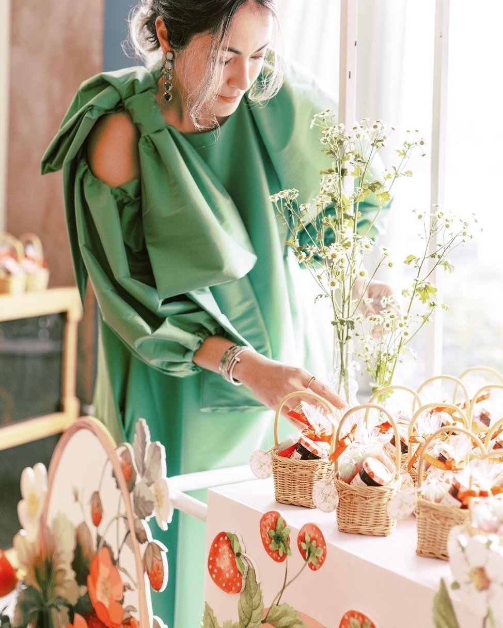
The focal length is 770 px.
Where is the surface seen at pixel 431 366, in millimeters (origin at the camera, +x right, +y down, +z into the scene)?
(330, 96, 1399)

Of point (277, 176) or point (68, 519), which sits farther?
point (277, 176)

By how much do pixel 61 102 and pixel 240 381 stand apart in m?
2.34

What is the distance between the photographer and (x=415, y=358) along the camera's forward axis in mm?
1096

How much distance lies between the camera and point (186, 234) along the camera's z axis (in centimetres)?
134

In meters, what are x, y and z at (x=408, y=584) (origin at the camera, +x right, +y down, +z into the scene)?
(0.15, 0.26, 0.74)

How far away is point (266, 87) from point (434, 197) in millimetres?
361

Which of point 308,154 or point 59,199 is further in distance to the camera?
point 59,199

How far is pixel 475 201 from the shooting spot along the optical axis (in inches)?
98.9

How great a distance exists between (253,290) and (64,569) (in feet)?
1.99

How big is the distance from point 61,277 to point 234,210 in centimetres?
209

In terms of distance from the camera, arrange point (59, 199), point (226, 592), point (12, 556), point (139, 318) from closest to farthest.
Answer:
1. point (226, 592)
2. point (139, 318)
3. point (12, 556)
4. point (59, 199)

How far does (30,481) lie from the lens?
120 cm

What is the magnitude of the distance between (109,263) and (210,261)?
0.66 feet

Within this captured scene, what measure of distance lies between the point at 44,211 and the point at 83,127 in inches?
81.2

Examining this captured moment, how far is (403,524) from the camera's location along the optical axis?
0.91 metres

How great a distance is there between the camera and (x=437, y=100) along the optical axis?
1368 mm

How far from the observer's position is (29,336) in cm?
299

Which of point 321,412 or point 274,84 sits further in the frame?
point 274,84

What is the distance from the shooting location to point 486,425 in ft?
3.34

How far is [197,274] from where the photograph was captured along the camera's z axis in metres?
1.32

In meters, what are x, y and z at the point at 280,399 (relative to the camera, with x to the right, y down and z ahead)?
(0.04, 0.13, 1.18)

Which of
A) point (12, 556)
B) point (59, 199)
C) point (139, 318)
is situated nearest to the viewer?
point (139, 318)
